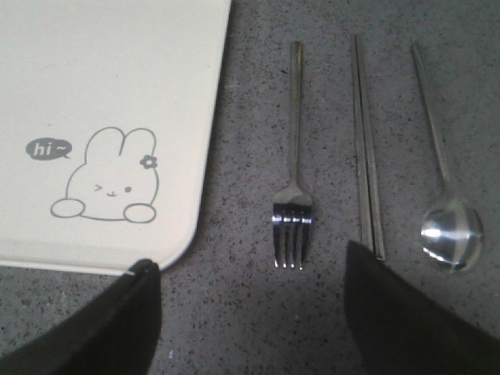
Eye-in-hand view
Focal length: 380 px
- Report the distance the steel spoon lies ahead of the fingertips along the gripper's heading.
- Approx. 0.117 meters
- Lateral offset, tool tip to the steel spoon?
- Right: 0.122 meters
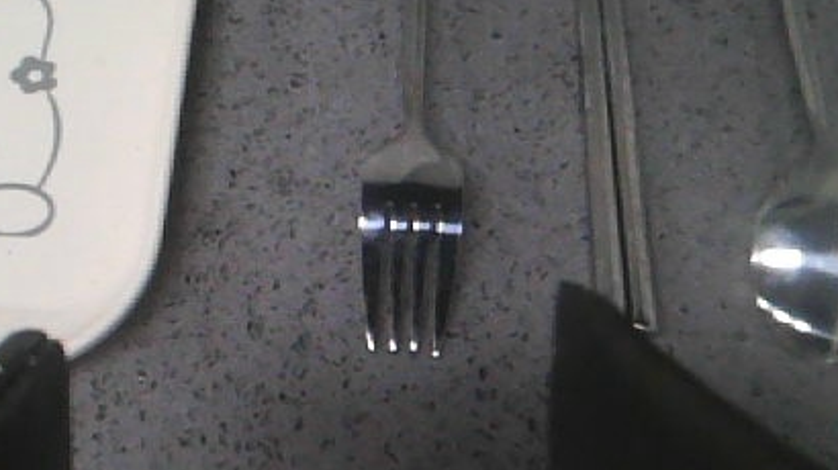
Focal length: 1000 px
- Report the distance the steel fork at (x=409, y=223) lies ahead of the fingertips along the gripper's heading.
- Approx. 0.117 meters
- Lateral offset, tool tip to the steel fork at (x=409, y=223)?
- Right: 0.023 meters
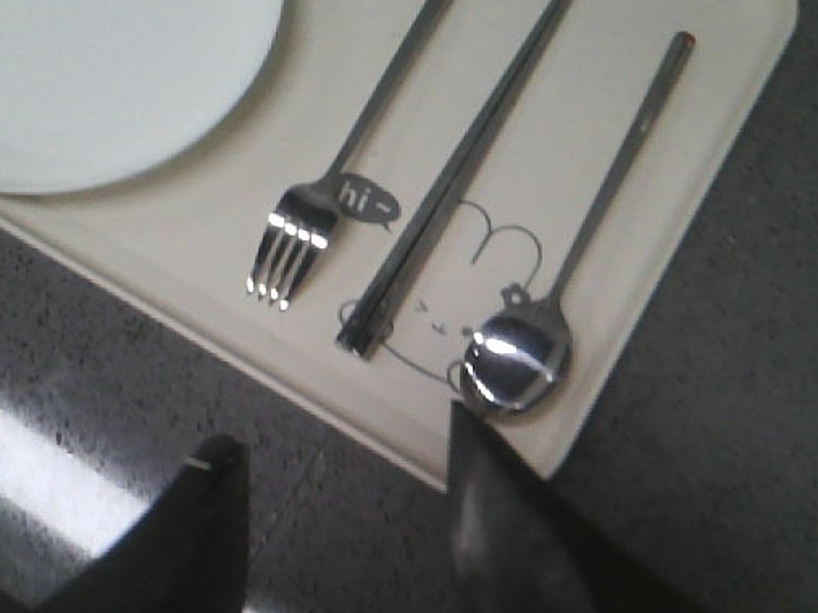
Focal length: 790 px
- Report the distance the round white plate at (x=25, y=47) lies ahead of the fingertips along the gripper's heading.
- Approx. 0.247 meters
- Lateral offset, tool tip to the round white plate?
- Left: 0.135 meters
